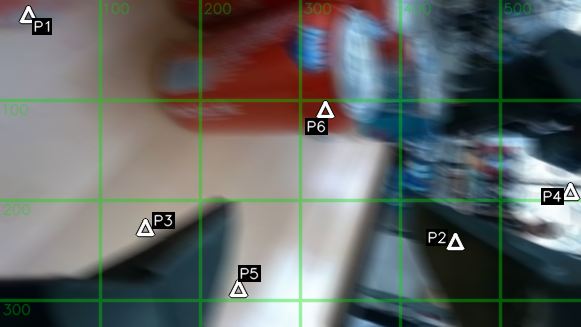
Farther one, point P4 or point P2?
The farther one is point P4.
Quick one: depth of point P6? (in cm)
14.4 centimetres or so.
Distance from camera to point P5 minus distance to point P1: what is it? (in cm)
Point P5 is farther by 14.0 centimetres.
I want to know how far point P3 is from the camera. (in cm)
19.1 centimetres.
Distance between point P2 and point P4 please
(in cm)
About 436.0 centimetres, straight-line.
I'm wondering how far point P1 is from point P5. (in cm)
The distance is about 22.9 centimetres.
